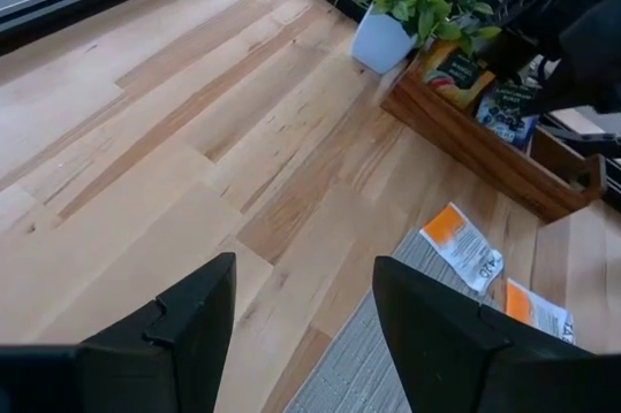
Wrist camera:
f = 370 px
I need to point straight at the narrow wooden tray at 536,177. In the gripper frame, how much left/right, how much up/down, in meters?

0.270 meters to the right, then 0.051 meters down

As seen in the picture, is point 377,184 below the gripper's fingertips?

no

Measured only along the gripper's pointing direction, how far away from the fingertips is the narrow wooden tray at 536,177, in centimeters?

29.6 centimeters

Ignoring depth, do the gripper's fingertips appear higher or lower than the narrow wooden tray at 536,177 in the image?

lower

